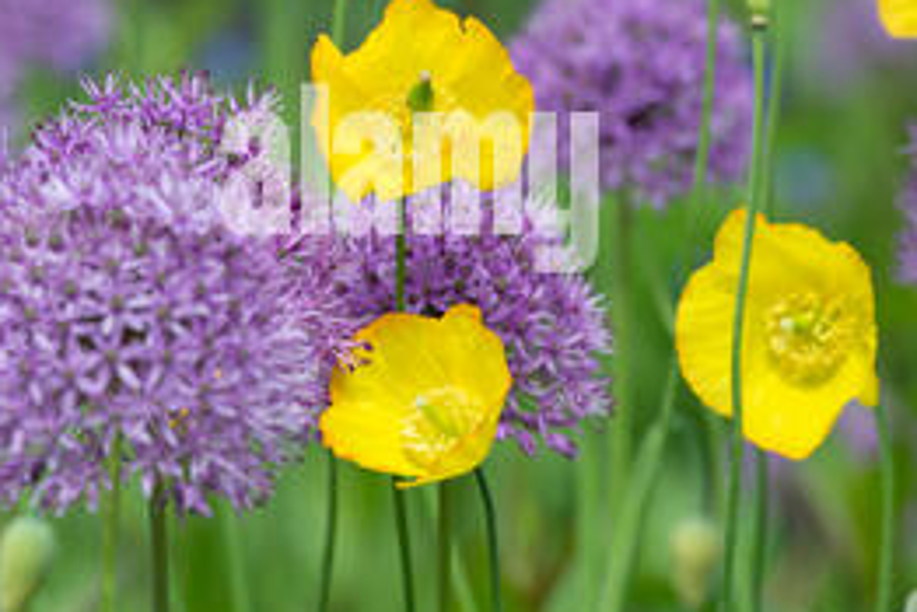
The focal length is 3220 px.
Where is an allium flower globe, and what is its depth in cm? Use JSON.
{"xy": [127, 309], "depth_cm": 66.9}
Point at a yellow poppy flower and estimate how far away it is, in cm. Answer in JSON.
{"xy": [782, 333], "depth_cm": 75.7}
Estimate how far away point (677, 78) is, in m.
0.892
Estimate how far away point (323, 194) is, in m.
0.728
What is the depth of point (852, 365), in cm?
74.0
